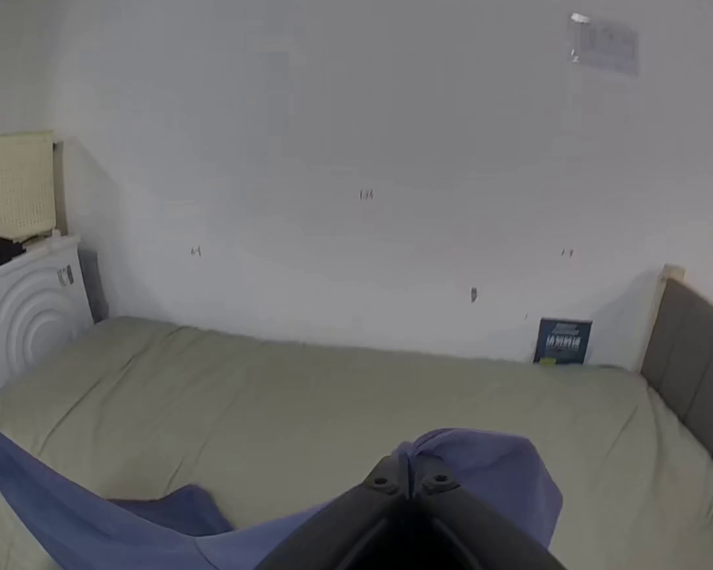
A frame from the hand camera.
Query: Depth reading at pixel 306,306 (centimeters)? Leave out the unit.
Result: 126
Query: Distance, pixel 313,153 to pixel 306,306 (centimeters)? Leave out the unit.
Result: 50
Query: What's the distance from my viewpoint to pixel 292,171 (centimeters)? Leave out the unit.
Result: 113
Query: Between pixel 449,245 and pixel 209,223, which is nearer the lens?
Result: pixel 449,245
